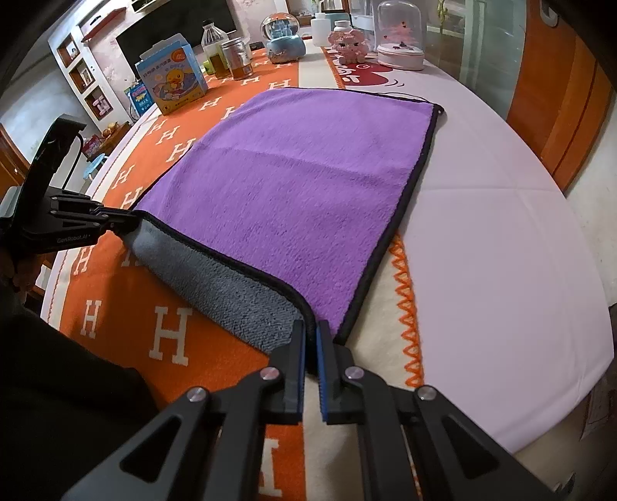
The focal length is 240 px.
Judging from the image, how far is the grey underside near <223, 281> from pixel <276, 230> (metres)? 0.06 meters
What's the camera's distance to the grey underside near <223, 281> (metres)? 0.15 meters
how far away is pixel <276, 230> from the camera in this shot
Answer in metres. 0.18 meters
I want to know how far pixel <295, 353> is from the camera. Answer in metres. 0.09 meters
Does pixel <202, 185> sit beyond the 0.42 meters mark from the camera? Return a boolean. false
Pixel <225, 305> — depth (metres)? 0.15 meters
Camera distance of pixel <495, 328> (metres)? 0.12 meters
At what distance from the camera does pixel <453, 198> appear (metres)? 0.17 meters
